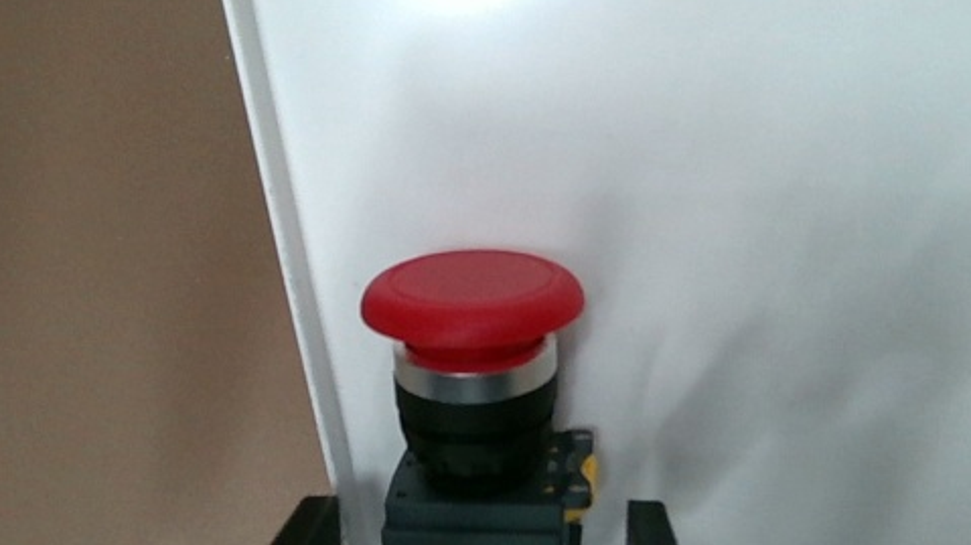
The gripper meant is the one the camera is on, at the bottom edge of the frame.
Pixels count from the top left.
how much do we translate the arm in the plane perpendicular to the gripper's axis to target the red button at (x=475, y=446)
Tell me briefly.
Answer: I'd say 0.1 centimeters left and 2.7 centimeters up.
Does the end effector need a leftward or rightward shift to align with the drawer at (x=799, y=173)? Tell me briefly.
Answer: Confirmed: right.
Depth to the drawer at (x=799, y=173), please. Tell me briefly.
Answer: I'd say 14.6 centimeters.
